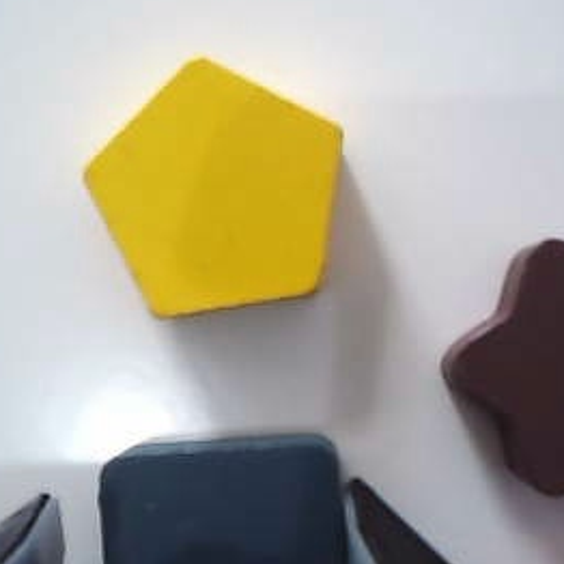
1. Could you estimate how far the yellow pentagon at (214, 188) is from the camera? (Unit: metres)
Roughly 0.134 metres.
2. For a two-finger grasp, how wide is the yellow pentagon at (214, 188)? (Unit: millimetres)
Probably around 34 millimetres.
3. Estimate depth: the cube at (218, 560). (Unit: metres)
Roughly 0.129 metres.
